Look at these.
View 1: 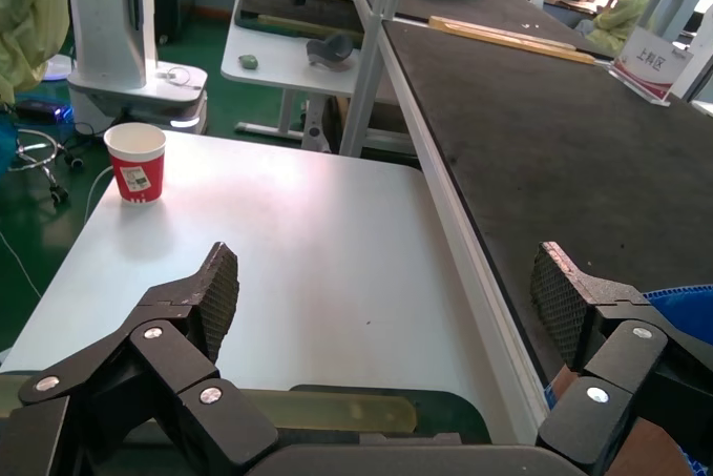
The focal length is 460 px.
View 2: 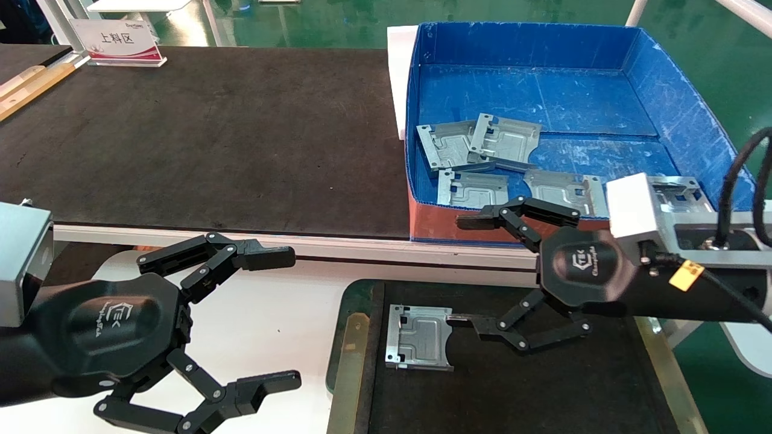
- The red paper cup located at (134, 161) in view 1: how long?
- ~0.121 m
